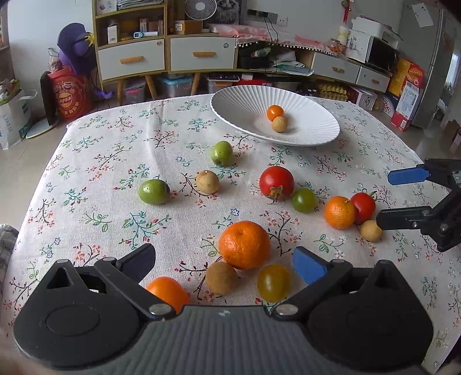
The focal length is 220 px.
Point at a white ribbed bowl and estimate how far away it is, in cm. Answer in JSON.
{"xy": [242, 107], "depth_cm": 34.5}
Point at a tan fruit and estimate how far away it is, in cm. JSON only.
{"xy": [370, 231], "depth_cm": 19.8}
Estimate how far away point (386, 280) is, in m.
0.070
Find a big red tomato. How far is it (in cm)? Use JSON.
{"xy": [276, 180], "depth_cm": 21.7}
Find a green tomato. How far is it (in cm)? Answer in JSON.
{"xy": [152, 191], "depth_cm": 20.8}
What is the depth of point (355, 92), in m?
1.361
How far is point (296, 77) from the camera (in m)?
1.223
